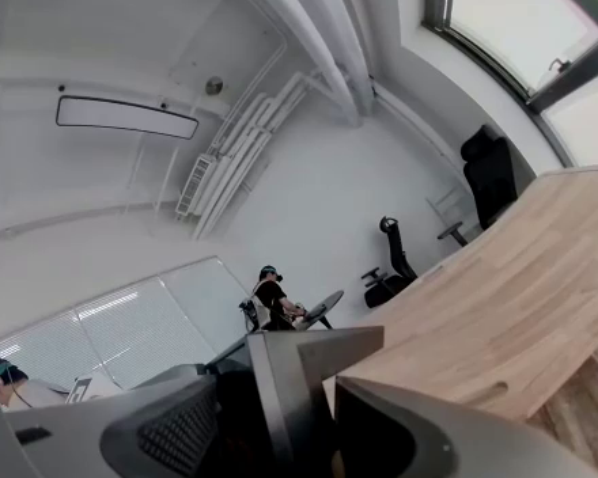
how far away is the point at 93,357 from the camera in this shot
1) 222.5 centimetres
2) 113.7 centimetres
2
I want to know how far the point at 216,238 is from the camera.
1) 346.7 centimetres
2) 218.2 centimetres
1
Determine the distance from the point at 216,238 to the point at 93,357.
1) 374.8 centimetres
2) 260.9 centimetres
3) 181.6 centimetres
2
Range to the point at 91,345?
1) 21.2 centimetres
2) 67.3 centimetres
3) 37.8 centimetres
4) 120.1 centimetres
4
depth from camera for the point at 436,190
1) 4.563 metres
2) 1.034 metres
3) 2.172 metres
3
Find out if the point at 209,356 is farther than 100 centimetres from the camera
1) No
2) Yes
2
